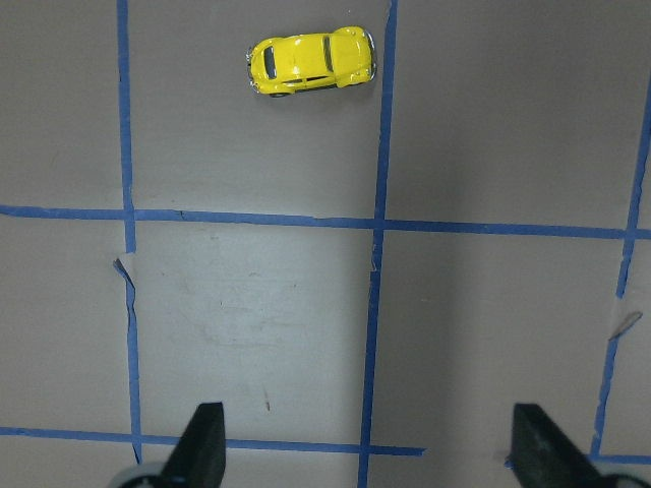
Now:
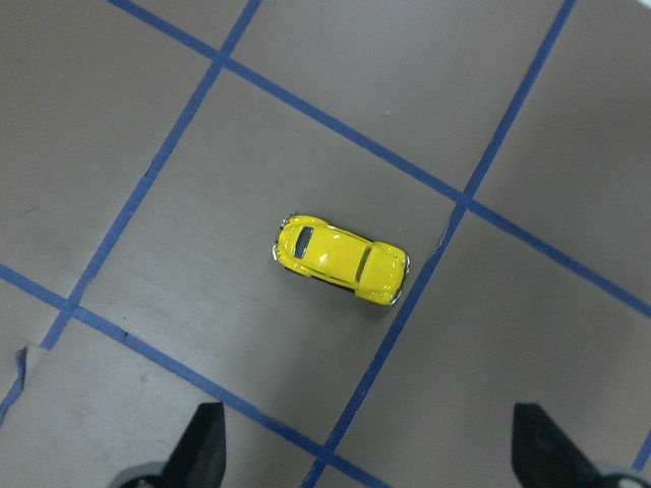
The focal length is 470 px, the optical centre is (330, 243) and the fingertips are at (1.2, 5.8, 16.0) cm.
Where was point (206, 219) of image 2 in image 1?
[188, 90]
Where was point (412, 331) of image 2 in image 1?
[402, 94]
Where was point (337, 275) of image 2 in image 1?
[311, 74]
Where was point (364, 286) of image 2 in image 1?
[340, 72]
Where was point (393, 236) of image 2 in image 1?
[344, 19]
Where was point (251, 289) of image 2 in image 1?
[253, 128]
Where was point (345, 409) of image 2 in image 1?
[377, 182]
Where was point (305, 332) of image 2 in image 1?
[314, 140]
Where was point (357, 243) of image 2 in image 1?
[314, 38]
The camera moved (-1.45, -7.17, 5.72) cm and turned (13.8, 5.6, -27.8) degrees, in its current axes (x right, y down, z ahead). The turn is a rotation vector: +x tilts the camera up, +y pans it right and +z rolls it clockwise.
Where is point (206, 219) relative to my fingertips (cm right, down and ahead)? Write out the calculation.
Match in image 1: (188, 90)
Lens distortion: small
With the camera's turn undone = (188, 90) rotated by (-13.8, -5.6, 27.8) degrees = (208, 145)
Shift in y = 145 - 219 = -74 px
Pixels from centre = 145 - 243 = -98 px
Depth = (focal length * move down - pixels from centre * move ahead) / shift = (470 * (-7.17) - (-98) * 5.72) / (-74) = (-3369.9 - (-560.56)) / (-74) = -2809.34 / (-74) = 38.0 cm
Right of the camera = (x - centre x) * depth / focal length = (206 - 330) * 38.0 / 470 = -10.0 cm
Down from the camera = (y - centre y) * depth / focal length = (219 - 243) * 38.0 / 470 = -1.9 cm
Offset = (right, down, depth) - fingertips = (-10.0, -1.9, 38.0) - (1.2, 5.8, 16.0) = (-11.2, -7.7, 22.0) cm
Between the fingers? no
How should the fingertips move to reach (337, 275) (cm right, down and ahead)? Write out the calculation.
Match in image 1: (311, 74)
Lens distortion: small
With the camera's turn undone = (311, 74) rotated by (-13.8, -5.6, 27.8) degrees = (319, 189)
Shift in y = 189 - 275 = -86 px
Pixels from centre = 189 - 243 = -54 px
Depth = (focal length * move down - pixels from centre * move ahead) / shift = (470 * (-7.17) - (-54) * 5.72) / (-86) = (-3369.9 - (-308.88)) / (-86) = -3061.02 / (-86) = 35.6 cm
Right of the camera = (x - centre x) * depth / focal length = (337 - 330) * 35.6 / 470 = 0.5 cm
Down from the camera = (y - centre y) * depth / focal length = (275 - 243) * 35.6 / 470 = 2.4 cm
Offset = (right, down, depth) - fingertips = (0.5, 2.4, 35.6) - (1.2, 5.8, 16.0) = (-0.7, -3.4, 19.6) cm
Between the fingers? no
